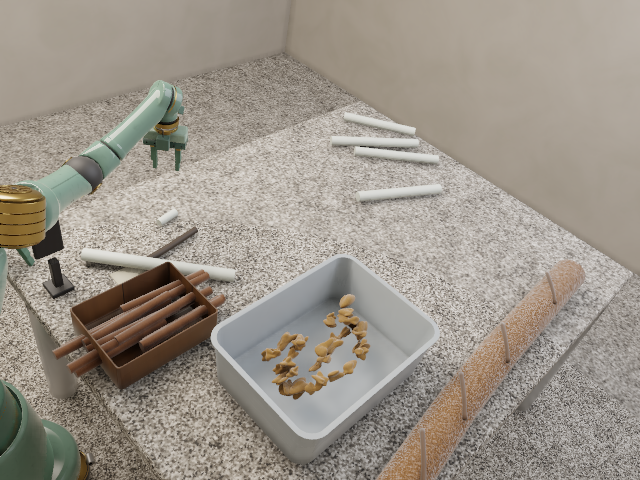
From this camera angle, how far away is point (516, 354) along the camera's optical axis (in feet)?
4.93

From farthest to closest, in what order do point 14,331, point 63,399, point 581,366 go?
point 581,366 > point 14,331 > point 63,399

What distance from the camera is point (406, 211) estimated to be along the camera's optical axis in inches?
78.82

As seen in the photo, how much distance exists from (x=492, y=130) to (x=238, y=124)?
158.9 centimetres

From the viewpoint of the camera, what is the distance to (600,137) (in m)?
3.05

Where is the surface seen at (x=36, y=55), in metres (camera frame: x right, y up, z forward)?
(-1.562, 1.017, 3.146)

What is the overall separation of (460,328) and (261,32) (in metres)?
3.26

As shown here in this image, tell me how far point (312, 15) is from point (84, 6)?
5.372ft

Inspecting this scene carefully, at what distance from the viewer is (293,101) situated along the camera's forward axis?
398.9 cm

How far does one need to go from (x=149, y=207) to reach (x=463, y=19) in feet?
7.83

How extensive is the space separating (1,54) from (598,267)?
3.03 m

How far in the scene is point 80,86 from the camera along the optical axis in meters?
3.44

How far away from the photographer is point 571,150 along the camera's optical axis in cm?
319.4

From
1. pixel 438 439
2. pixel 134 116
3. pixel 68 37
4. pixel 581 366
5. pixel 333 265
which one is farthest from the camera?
pixel 68 37

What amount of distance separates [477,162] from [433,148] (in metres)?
1.44

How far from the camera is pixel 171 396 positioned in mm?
1337

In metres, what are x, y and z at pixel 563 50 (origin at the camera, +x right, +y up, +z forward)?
(1.284, 1.000, 3.012)

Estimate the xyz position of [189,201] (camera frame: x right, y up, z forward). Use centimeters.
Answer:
(-42.3, 12.5, 185.1)

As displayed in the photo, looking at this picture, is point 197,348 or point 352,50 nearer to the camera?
point 197,348

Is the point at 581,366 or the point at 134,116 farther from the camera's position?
the point at 581,366

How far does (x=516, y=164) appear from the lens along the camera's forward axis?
3472 millimetres

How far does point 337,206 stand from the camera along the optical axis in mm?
1959

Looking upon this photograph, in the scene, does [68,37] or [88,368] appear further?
[68,37]
